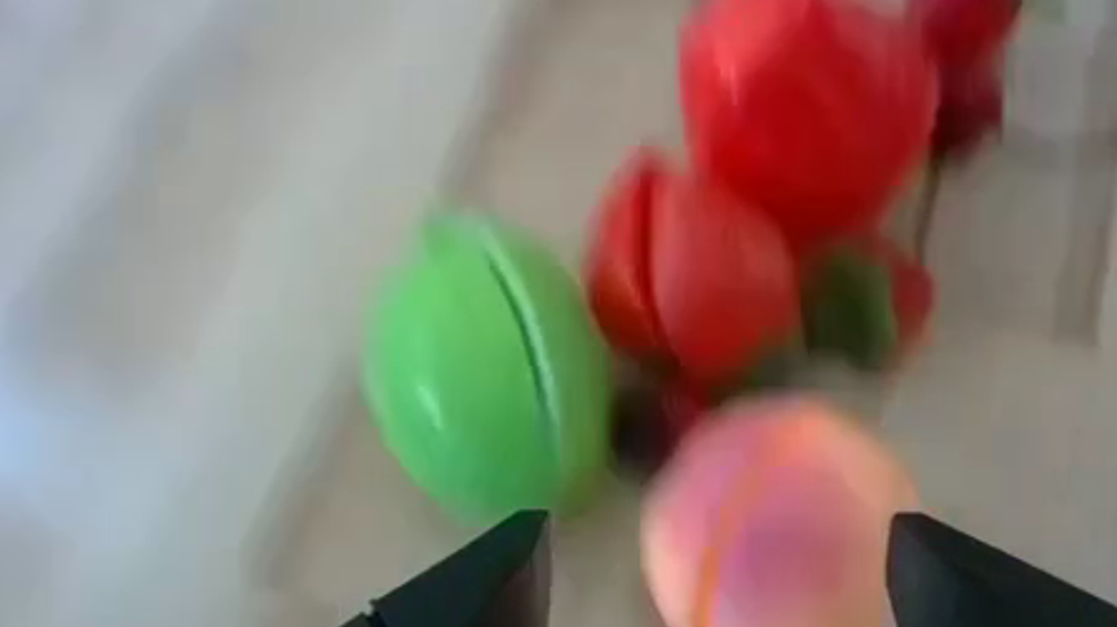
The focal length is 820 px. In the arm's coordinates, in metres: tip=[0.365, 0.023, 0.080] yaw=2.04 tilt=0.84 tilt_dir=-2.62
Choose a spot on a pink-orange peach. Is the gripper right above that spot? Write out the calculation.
Pink-orange peach: at (781, 492)
Spot straight below the gripper: (718, 614)
Gap right in the image: about 0.012 m
Gap up in the image: about 0.019 m
Image right, in the arm's axes = (cos(yaw), sin(yaw)) = (cos(2.04), sin(2.04)) = (-0.452, 0.892)
Image up, in the arm's axes = (-sin(yaw), cos(yaw)) = (-0.892, -0.452)
Move = gap right * image right + gap up * image up = 0.012 * (-0.452, 0.892) + 0.019 * (-0.892, -0.452) = (-0.022, 0.002) m
New position = tip + move = (0.365, 0.023) + (-0.022, 0.002) = (0.343, 0.025) m
Length of the move = sqrt((-0.022)^2 + 0.002^2) = 0.022 m
Lined up (within 0.02 m)? 0.022 >= 0.02, so no
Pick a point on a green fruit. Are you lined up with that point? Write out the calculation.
Green fruit: at (485, 387)
Spot straight below the gripper: (718, 614)
Gap right in the image: about -0.043 m
Gap up in the image: about 0.042 m
Image right, in the arm's axes = (cos(yaw), sin(yaw)) = (cos(2.04), sin(2.04)) = (-0.452, 0.892)
Image up, in the arm's axes = (-sin(yaw), cos(yaw)) = (-0.892, -0.452)
Move = gap right * image right + gap up * image up = -0.043 * (-0.452, 0.892) + 0.042 * (-0.892, -0.452) = (-0.018, -0.057) m
New position = tip + move = (0.365, 0.023) + (-0.018, -0.057) = (0.347, -0.034) m
Length of the move = sqrt((-0.018)^2 + (-0.057)^2) = 0.060 m
Lined up (within 0.02 m)? 0.060 >= 0.02, so no
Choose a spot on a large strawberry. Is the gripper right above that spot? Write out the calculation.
Large strawberry: at (694, 269)
Spot straight below the gripper: (718, 614)
Gap right in the image: about -0.002 m
Gap up in the image: about 0.068 m
Image right, in the arm's axes = (cos(yaw), sin(yaw)) = (cos(2.04), sin(2.04)) = (-0.452, 0.892)
Image up, in the arm's axes = (-sin(yaw), cos(yaw)) = (-0.892, -0.452)
Move = gap right * image right + gap up * image up = -0.002 * (-0.452, 0.892) + 0.068 * (-0.892, -0.452) = (-0.060, -0.033) m
New position = tip + move = (0.365, 0.023) + (-0.060, -0.033) = (0.305, -0.010) m
Length of the move = sqrt((-0.060)^2 + (-0.033)^2) = 0.068 m
Lined up (within 0.02 m)? 0.068 >= 0.02, so no
